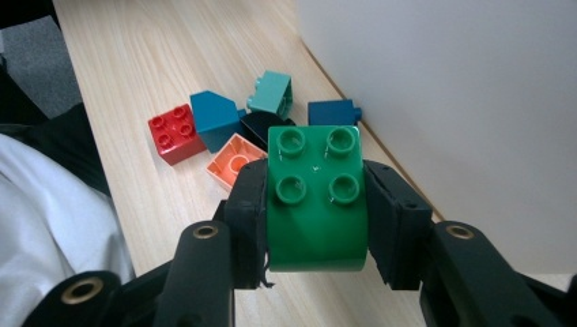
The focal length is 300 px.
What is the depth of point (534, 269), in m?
0.13
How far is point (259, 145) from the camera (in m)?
0.19
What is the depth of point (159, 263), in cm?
18.7
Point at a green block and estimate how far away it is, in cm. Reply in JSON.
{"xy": [317, 221], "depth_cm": 9.0}
